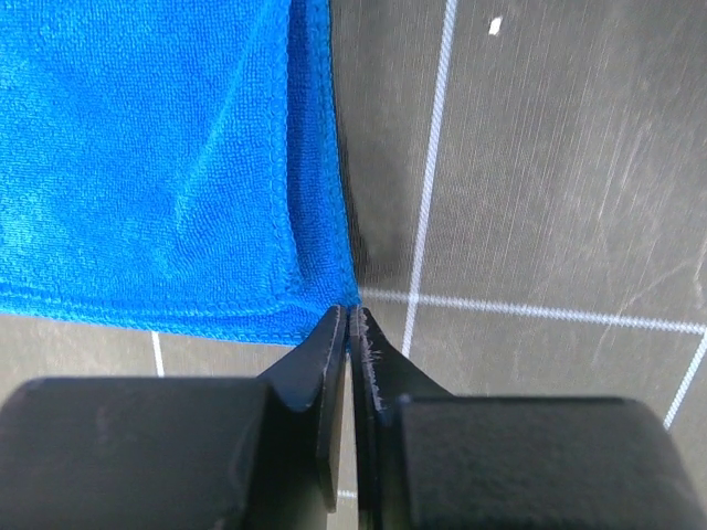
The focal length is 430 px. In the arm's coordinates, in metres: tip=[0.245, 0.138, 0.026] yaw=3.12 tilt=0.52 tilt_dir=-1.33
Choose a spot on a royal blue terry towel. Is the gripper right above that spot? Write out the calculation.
Royal blue terry towel: pixel (172, 203)
Where the gripper would land: (352, 300)
Gap right in the image ≈ -0.066 m
Gap up in the image ≈ 0.035 m
Image right, in the arm's axes = (cos(yaw), sin(yaw)) = (cos(3.12), sin(3.12)) = (-1.000, 0.022)
Image up, in the arm's axes = (-sin(yaw), cos(yaw)) = (-0.022, -1.000)
Move = gap right × image right + gap up × image up = -0.066 × (-1.000, 0.022) + 0.035 × (-0.022, -1.000) = (0.065, -0.036) m
Target = tip + move = (0.245, 0.138) + (0.065, -0.036) = (0.310, 0.102) m
Distance to move = √(0.065² + (-0.036)²) = 0.074 m
Lined up (within 0.02 m)? 0.074 ≥ 0.02, so no
